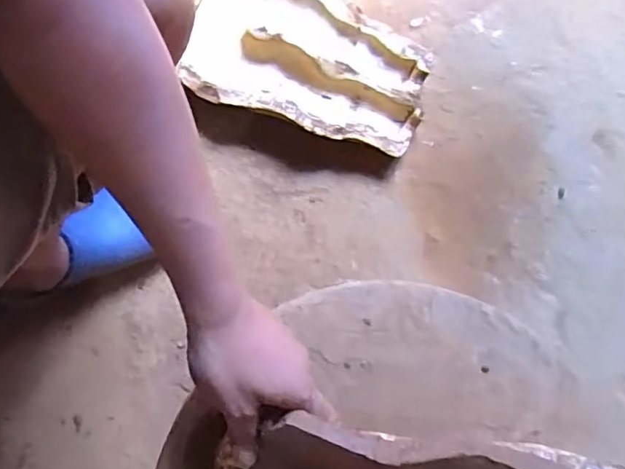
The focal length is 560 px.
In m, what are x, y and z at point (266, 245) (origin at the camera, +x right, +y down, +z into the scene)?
(-0.067, 0.013, 0.774)

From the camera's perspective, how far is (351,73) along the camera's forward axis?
2.543 ft

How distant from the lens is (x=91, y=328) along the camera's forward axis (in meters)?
0.72

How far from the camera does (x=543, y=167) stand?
83.9 cm

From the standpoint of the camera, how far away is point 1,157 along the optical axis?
0.36 metres

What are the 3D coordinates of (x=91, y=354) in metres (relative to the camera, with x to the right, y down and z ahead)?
(-0.292, 0.154, 0.719)

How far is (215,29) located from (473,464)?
612 mm

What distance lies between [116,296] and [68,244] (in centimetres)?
12.1

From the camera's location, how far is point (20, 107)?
34.6 centimetres

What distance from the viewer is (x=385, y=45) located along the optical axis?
785mm

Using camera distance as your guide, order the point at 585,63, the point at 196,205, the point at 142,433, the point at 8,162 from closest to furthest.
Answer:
the point at 196,205 → the point at 8,162 → the point at 142,433 → the point at 585,63

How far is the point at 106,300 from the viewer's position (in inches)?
28.74

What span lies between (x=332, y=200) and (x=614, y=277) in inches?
15.92

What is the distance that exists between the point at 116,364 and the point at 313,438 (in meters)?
0.42

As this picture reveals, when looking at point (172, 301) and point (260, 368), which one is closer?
point (260, 368)

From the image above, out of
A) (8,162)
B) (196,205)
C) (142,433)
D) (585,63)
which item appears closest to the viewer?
(196,205)

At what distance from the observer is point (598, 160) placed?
857 millimetres

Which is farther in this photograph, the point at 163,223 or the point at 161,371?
the point at 161,371

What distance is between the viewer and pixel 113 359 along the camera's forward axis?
72.5 centimetres

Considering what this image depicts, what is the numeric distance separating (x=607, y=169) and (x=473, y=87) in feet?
0.73

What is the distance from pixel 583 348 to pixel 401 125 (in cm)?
38.2

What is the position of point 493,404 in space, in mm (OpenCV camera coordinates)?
(146, 137, 503)

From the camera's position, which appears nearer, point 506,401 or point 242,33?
point 506,401
